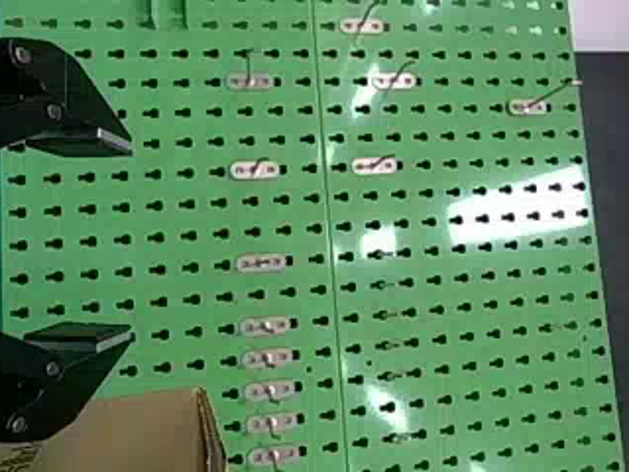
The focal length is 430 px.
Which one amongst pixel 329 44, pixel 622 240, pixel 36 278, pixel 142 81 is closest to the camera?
pixel 36 278

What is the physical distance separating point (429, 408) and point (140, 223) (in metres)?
0.57

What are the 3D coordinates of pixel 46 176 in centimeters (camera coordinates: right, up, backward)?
(-42.0, 9.4, -65.4)

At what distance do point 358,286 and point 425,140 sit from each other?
28.8cm

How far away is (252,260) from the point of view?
69.6 cm

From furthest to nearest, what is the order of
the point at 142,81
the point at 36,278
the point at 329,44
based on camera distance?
the point at 329,44 > the point at 142,81 > the point at 36,278

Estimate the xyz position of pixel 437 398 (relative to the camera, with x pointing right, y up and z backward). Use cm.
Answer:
(21.1, -28.0, -73.0)

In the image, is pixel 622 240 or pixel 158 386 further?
pixel 622 240

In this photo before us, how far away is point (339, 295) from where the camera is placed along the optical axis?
715 millimetres

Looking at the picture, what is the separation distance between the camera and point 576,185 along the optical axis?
83.0 centimetres

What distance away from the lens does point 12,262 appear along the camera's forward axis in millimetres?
636

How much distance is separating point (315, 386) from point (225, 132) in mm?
447

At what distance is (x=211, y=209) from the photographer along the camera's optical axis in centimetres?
69.0

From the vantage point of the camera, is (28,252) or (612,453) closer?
(28,252)

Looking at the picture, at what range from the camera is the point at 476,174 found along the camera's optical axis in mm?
770

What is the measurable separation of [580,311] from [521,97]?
412 millimetres

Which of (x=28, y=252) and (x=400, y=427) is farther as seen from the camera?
(x=400, y=427)

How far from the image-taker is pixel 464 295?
75.1 cm

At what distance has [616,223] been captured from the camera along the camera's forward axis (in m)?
1.15

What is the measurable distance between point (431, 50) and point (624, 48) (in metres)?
1.37

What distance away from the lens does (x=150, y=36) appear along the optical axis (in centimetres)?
69.8

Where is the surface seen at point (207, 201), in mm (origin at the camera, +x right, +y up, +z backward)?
(-175, 56, -690)

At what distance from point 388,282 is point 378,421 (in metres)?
0.23
